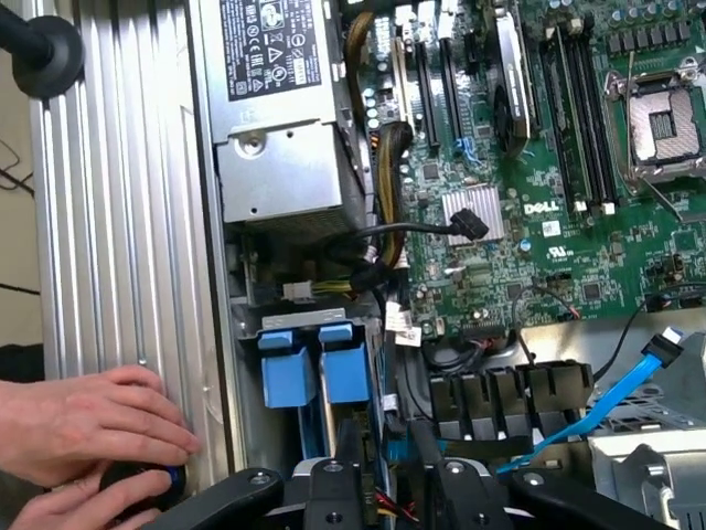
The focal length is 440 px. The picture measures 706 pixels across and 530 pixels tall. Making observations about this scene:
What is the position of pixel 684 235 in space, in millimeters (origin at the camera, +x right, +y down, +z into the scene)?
(262, -27, 338)

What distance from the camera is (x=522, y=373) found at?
10.83 inches

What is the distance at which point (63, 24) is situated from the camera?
0.438 m

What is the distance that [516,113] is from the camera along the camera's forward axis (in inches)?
11.40

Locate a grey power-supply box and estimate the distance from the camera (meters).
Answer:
(281, 166), 0.227 meters

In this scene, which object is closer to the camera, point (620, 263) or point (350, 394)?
point (350, 394)

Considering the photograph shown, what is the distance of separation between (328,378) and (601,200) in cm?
25.6

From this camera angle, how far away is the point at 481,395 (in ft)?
0.905

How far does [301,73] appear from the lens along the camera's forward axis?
0.745ft

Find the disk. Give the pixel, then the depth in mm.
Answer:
(344, 374), 224 mm

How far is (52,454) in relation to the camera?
311mm

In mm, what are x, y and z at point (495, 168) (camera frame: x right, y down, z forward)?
(119, -84, 359)

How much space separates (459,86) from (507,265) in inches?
6.18

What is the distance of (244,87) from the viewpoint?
230mm

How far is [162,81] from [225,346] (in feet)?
1.095

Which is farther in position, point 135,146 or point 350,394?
point 135,146

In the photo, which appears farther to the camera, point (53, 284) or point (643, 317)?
point (53, 284)

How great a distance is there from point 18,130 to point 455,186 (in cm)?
162.8

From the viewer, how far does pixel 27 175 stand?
4.585 ft
